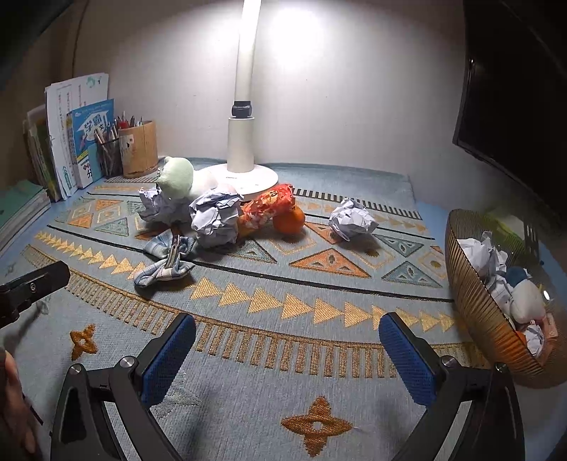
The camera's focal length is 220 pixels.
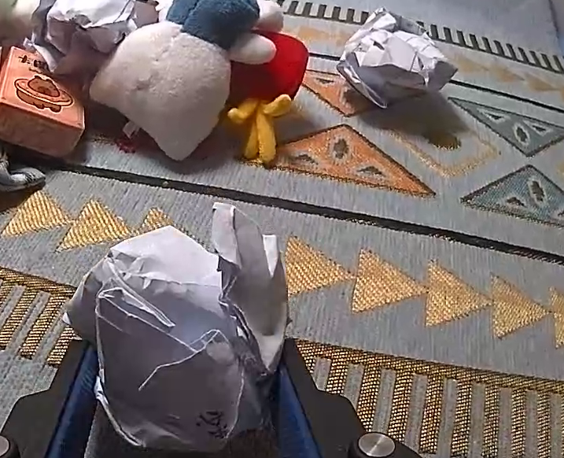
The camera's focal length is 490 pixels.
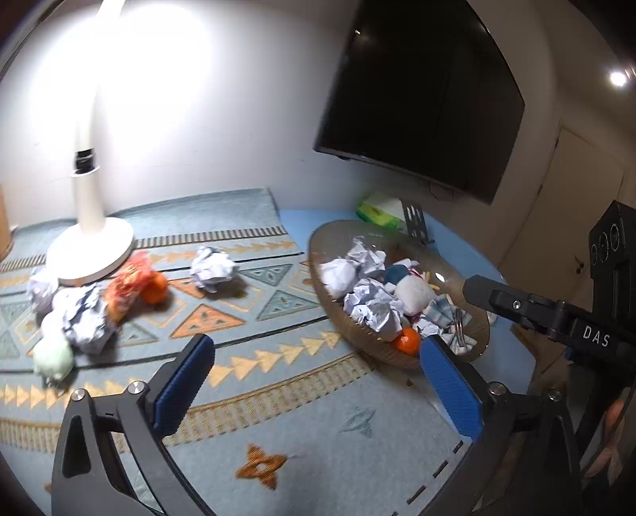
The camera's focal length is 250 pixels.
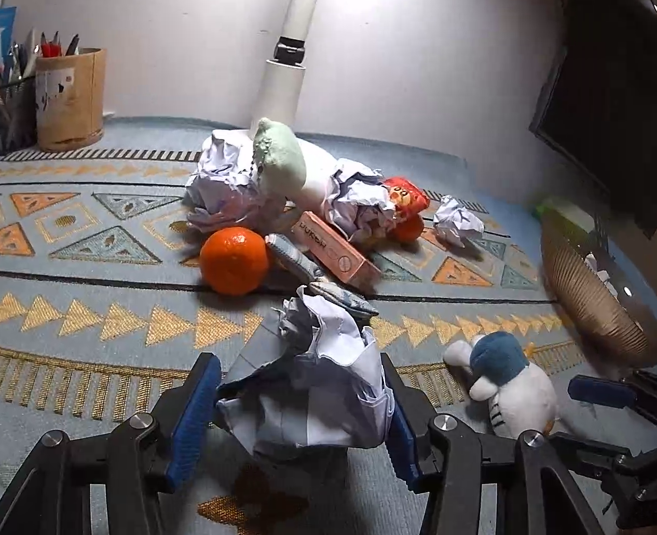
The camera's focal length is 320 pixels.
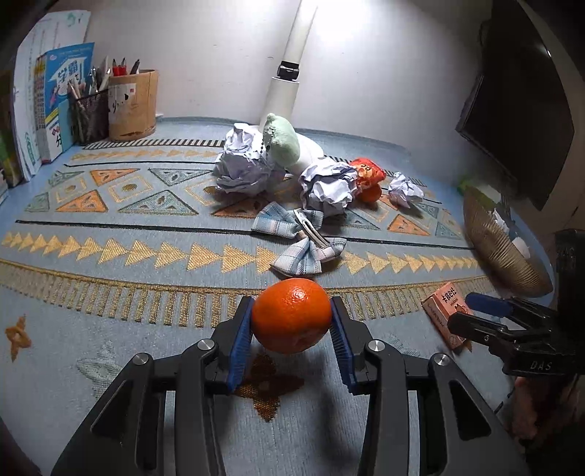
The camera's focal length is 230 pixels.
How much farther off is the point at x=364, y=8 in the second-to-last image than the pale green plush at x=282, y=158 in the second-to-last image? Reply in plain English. Just about 0.138 m.
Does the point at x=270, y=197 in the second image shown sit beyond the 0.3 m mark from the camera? No
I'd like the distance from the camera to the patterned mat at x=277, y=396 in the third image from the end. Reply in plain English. That's 0.199 m.
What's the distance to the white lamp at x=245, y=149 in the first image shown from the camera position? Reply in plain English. The white lamp at x=245, y=149 in the first image shown sits about 0.347 m away.
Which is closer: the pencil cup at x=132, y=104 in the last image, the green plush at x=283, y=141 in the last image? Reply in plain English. The green plush is nearer the lens.
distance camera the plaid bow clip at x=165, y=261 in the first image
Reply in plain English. It's 0.189 m away.
